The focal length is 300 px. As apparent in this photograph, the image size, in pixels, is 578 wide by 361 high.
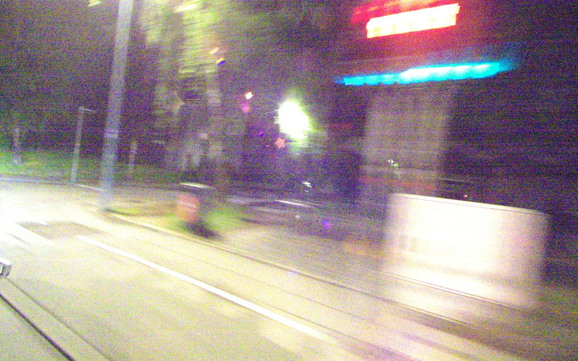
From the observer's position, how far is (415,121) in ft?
8.18

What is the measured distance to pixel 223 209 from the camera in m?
10.1

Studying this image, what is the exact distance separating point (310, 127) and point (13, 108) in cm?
1745

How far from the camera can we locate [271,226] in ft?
28.0

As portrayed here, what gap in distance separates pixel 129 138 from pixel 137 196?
12.4m

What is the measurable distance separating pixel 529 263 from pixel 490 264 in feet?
18.5

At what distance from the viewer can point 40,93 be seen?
17.8 m

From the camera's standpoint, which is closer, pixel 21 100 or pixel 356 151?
pixel 356 151

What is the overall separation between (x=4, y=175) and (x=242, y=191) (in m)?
16.0

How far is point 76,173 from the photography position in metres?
18.9

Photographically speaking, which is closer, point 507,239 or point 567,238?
point 507,239

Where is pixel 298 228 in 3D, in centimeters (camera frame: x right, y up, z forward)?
(24, -114, 879)

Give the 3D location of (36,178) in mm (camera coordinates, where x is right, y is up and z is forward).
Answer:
(-13533, 535, 15846)

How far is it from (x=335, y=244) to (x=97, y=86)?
79.9 feet

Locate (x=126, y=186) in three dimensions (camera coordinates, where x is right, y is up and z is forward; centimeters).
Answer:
(-1041, 12, 1888)

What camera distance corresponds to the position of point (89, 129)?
22524mm

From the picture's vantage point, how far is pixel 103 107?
871 inches

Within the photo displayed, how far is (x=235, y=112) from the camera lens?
1194cm

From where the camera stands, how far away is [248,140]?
62388 millimetres

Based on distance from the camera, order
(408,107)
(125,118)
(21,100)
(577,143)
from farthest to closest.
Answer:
(125,118)
(21,100)
(577,143)
(408,107)

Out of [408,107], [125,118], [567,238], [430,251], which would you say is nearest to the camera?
[408,107]

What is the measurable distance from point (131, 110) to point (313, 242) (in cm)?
2364

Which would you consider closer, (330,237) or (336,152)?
(330,237)
